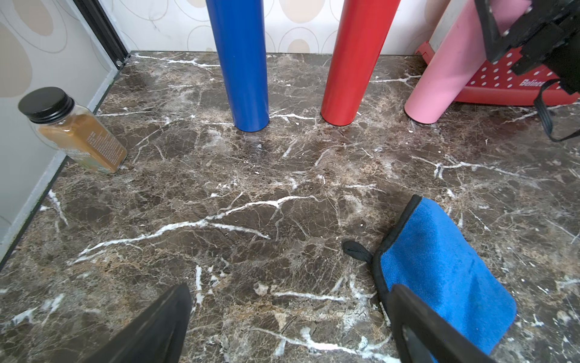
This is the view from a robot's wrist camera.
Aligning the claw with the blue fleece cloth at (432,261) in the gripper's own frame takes 14.6 centimeters to the right and 7.2 centimeters down.
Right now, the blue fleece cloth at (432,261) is 18.4 centimeters from the gripper tips.
